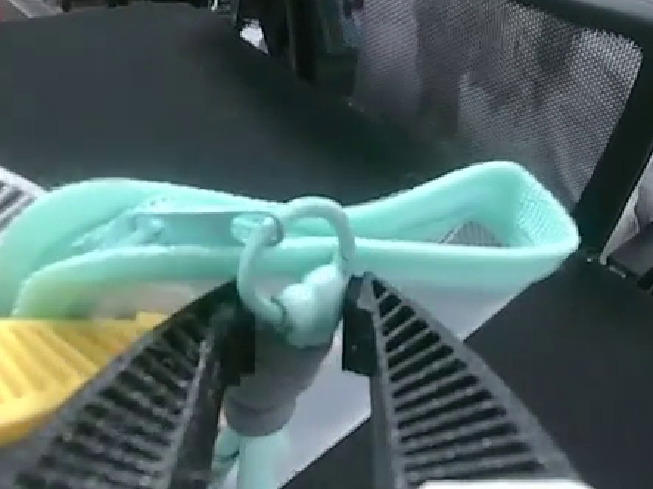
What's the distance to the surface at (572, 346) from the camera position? 42.2 centimetres.
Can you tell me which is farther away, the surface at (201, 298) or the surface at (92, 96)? The surface at (92, 96).
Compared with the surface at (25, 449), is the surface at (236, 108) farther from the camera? Yep.
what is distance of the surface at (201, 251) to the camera 12.8 centimetres.
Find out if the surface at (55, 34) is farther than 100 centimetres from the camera Nope.
